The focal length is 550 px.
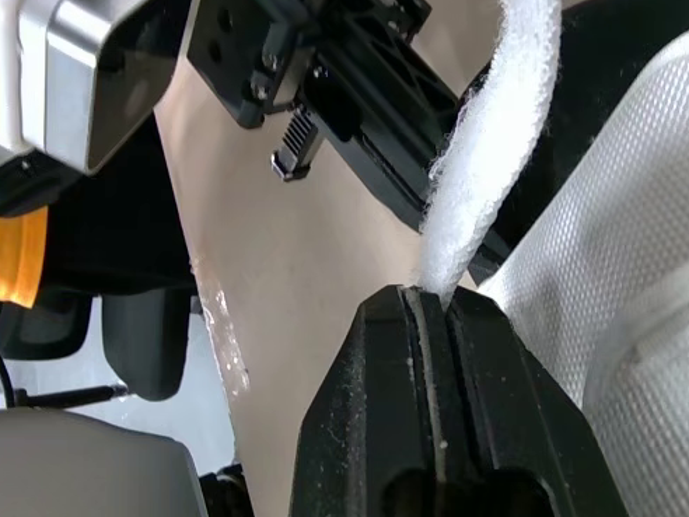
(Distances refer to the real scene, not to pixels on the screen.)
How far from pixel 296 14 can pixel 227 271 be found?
228 millimetres

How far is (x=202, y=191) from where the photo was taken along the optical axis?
36.1cm

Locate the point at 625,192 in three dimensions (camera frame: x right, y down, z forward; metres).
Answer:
(0.049, -0.012, 0.092)

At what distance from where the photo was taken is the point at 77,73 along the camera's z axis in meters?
0.101

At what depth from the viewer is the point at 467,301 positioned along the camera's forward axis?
7.8cm

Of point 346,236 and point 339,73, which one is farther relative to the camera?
point 346,236

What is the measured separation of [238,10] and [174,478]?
265 millimetres

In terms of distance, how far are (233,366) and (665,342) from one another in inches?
11.15

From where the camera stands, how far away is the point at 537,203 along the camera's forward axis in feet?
0.419

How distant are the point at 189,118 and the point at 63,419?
0.202m

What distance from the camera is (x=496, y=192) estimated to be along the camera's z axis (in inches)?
3.11

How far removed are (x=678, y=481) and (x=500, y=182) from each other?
45 millimetres

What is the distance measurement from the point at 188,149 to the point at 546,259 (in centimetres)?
31.8

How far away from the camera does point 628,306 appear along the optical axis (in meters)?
0.083

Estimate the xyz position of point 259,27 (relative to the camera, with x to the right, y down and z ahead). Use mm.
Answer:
(-20, -54, 127)

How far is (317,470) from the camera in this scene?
0.196 ft

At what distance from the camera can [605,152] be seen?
0.097 metres

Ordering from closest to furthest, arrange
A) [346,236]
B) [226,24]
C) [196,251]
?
1. [226,24]
2. [346,236]
3. [196,251]

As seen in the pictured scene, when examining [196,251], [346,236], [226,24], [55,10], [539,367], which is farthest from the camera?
[196,251]

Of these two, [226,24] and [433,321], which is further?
[226,24]

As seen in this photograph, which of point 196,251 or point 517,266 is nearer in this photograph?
point 517,266

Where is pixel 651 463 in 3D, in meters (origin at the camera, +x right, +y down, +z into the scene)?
(0.040, 0.027, 0.069)

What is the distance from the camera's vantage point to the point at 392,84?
0.133 m
